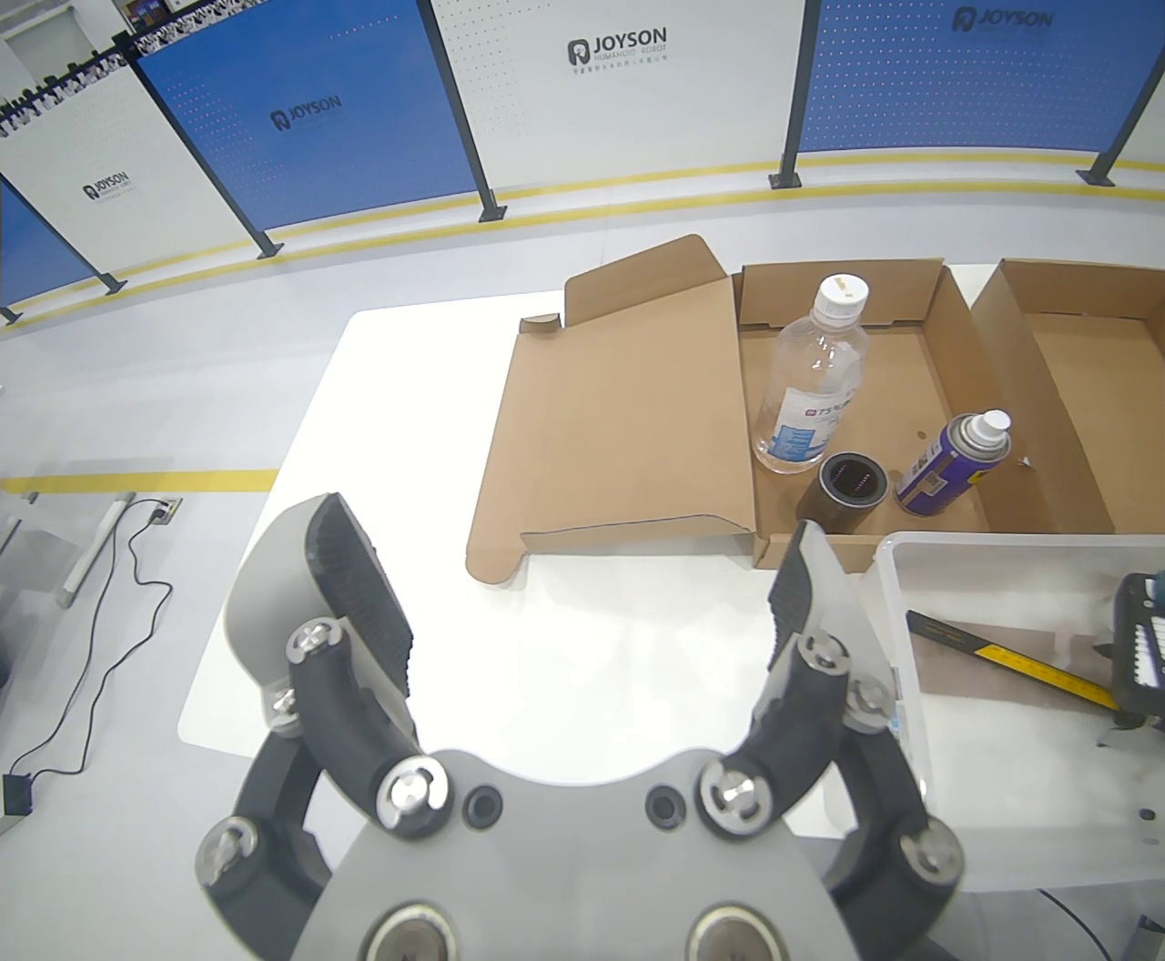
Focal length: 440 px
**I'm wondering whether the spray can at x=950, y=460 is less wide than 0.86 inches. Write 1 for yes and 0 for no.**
0

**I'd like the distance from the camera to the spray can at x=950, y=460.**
12.3 inches.

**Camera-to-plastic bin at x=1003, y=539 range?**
10.6 inches.

